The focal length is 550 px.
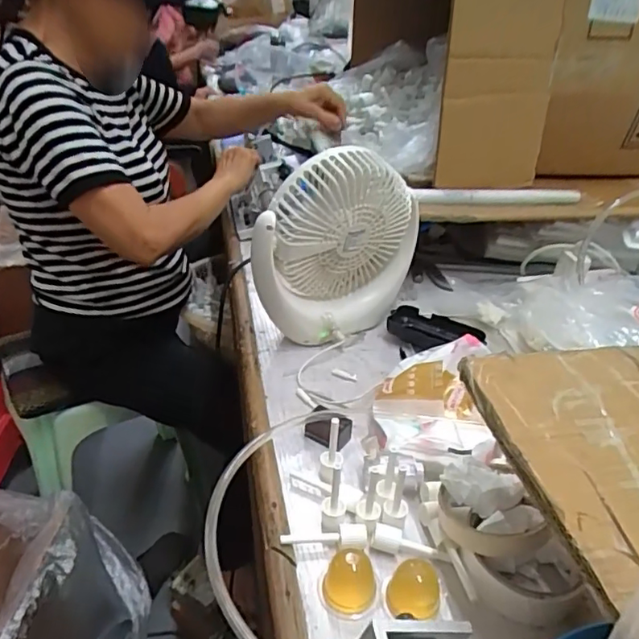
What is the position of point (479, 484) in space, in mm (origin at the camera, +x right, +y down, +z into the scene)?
(121, 125, 417)

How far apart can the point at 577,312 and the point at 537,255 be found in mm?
148

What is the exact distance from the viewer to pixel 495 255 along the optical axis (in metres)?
0.864

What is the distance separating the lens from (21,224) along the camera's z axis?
32.02 inches

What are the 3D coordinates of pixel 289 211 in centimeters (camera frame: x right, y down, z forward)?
(-3.1, -11.2, 57.2)

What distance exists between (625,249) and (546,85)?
0.250 meters

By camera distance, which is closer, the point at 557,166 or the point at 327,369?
the point at 327,369

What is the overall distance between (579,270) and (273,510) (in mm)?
474

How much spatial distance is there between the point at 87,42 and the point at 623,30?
0.755m

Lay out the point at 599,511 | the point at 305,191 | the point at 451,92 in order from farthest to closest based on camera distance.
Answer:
the point at 451,92 > the point at 305,191 > the point at 599,511

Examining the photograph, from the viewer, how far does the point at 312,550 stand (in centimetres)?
42.4

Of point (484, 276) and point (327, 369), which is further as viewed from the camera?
point (484, 276)

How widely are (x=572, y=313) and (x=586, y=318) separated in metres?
0.015

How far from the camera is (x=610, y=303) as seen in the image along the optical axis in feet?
2.014

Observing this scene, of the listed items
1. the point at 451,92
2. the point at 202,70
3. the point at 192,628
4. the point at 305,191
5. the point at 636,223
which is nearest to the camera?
the point at 305,191

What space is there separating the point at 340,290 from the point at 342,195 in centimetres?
13.1

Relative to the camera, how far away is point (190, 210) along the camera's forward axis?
773mm

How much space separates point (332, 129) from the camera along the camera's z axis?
3.139 ft

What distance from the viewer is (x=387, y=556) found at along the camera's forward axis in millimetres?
416

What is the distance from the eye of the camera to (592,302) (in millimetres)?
621

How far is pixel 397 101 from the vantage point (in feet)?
2.955

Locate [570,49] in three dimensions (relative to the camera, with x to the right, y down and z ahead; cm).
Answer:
(32.3, -34.8, 71.0)

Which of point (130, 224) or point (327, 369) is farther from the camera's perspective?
point (130, 224)
